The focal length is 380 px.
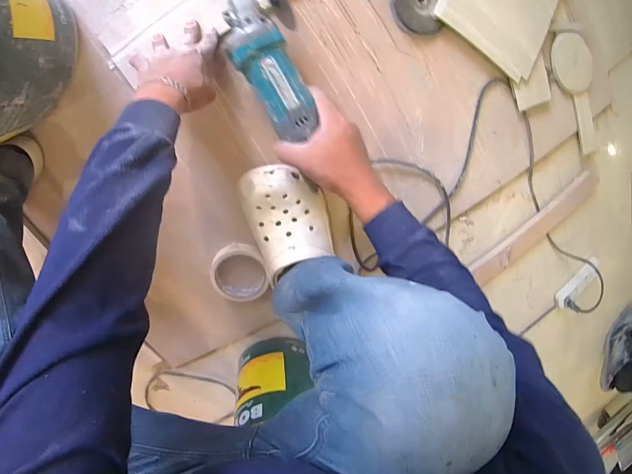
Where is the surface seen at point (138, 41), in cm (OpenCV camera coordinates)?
(-22.9, -27.3, 42.1)

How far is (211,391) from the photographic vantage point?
2.490 ft

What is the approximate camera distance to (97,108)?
18.05 inches

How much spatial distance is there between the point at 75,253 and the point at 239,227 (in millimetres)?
377

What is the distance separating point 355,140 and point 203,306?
0.380 metres

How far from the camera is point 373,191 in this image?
1.346ft

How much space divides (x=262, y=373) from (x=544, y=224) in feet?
2.073

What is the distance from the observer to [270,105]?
0.413 m

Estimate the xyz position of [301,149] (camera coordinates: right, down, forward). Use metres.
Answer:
(-0.015, -0.100, 0.424)

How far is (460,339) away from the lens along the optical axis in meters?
0.191

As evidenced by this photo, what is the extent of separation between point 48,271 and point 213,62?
381 millimetres

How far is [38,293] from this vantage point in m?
0.180

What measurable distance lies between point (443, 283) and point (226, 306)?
382mm

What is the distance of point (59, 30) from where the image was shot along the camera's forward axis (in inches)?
13.44

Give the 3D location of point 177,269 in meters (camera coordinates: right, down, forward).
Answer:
(-0.224, 0.054, 0.582)

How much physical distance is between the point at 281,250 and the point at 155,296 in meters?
0.258

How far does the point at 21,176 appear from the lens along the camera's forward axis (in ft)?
1.304

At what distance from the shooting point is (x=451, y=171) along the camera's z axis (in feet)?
1.921
